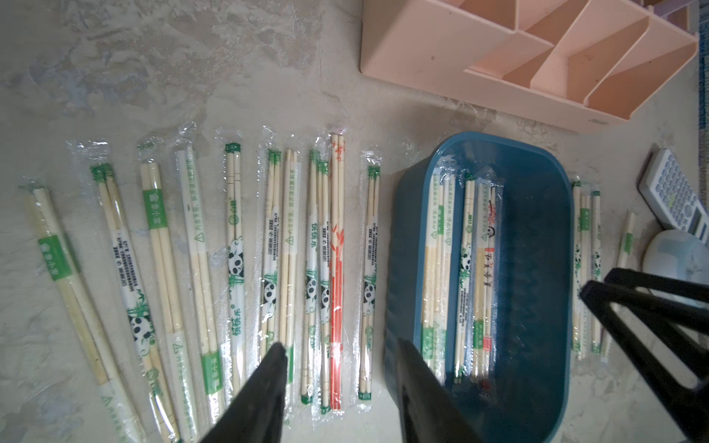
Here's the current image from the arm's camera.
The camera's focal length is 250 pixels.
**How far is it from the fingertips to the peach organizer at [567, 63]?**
36.5 cm.

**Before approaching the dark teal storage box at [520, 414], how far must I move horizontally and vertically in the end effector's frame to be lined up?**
16.5 cm right, 17.2 cm down.

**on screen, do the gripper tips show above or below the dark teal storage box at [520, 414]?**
Above.

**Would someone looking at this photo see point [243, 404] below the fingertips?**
Yes.

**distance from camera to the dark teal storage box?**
23.1 cm.

